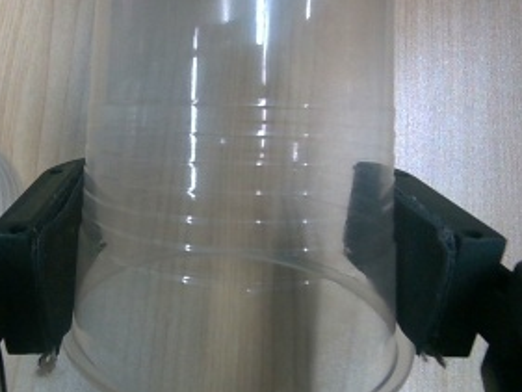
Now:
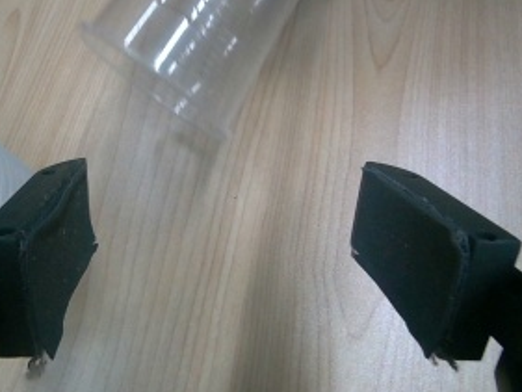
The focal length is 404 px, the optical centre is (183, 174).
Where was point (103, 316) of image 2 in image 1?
hidden
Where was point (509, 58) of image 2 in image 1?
out of view
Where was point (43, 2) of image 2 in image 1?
out of view
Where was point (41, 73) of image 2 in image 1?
out of view
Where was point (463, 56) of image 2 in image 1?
out of view
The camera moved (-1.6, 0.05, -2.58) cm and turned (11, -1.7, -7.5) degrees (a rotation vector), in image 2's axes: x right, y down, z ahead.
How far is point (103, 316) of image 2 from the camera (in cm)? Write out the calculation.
Match in image 1: hidden, so can't triangulate
Estimated depth ≈ 17.0 cm
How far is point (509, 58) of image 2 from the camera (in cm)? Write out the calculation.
Match in image 1: out of view, so can't triangulate
Estimated depth ≈ 18.7 cm
